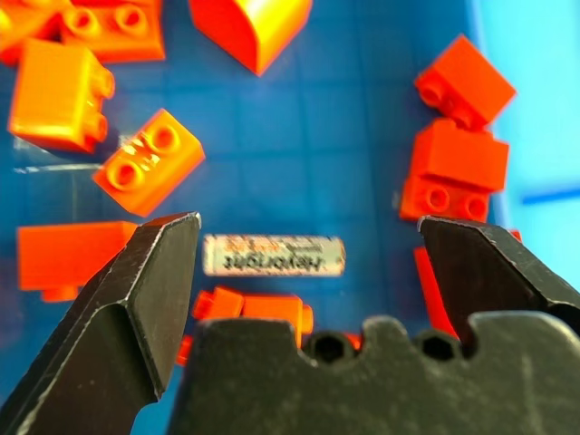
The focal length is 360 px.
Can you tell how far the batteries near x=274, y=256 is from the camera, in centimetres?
Approximately 12.0 cm.
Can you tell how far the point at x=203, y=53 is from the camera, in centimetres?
Approximately 13.5 cm.
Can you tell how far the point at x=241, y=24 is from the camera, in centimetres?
Approximately 11.7 cm.
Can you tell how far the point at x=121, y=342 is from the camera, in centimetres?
Approximately 6.2 cm.
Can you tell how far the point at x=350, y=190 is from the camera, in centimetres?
Approximately 13.7 cm.
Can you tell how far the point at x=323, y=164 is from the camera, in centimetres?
Approximately 13.7 cm.
